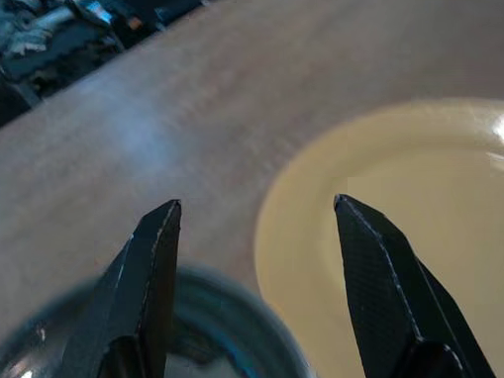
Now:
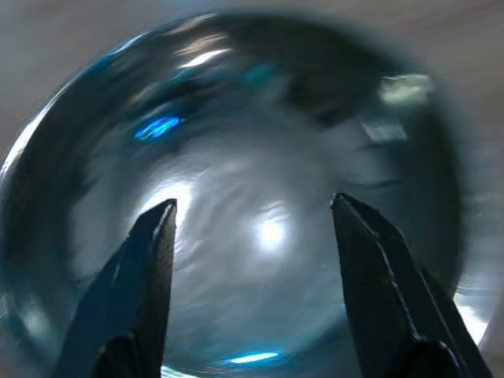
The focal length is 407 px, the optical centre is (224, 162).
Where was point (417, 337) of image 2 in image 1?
on the gripper
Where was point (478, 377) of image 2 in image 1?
on the gripper
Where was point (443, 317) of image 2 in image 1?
on the gripper
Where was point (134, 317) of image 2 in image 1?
on the gripper
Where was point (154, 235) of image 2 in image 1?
on the gripper
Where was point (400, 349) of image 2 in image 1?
on the gripper
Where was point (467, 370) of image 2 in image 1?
on the gripper
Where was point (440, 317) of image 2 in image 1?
on the gripper
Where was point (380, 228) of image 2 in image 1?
on the gripper
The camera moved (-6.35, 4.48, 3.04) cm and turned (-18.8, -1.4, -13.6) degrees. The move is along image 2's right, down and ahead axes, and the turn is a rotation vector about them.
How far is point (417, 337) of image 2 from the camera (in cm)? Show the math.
Match in image 1: it moves with the camera, so can't triangulate
Depth by eye ≈ 6.3 cm
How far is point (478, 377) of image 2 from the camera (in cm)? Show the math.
Match in image 1: it moves with the camera, so can't triangulate
Depth by eye ≈ 5.8 cm
